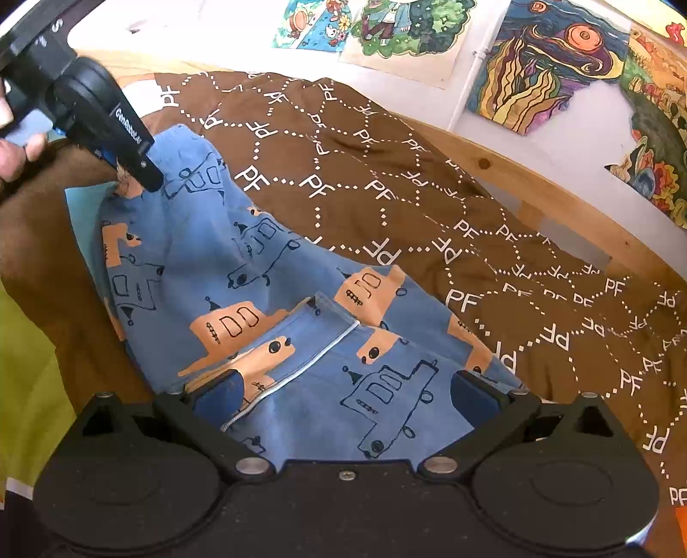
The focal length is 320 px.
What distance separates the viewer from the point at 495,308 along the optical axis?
27.9cm

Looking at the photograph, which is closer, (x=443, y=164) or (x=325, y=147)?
(x=325, y=147)

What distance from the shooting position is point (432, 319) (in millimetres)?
240

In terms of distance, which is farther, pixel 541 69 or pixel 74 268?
pixel 541 69

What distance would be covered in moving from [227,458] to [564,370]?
27.1 cm

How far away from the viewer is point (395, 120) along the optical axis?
0.453 m

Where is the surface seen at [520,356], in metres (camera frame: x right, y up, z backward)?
(0.144, -0.050, -0.239)

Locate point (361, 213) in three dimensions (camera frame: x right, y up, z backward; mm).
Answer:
(13, 87, -329)

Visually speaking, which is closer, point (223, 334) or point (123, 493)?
point (123, 493)

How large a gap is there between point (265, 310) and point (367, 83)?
59.3 cm

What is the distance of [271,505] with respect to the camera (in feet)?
0.145

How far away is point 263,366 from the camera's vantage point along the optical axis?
178 millimetres

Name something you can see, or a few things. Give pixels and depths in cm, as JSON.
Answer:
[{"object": "pants", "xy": [258, 258], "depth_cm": 25.1}]

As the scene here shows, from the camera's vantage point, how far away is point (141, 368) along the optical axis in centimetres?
13.9

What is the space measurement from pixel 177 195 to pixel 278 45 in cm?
72.7

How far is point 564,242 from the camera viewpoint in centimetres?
44.1

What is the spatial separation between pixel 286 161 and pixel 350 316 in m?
0.199

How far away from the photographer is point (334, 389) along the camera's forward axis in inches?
7.15
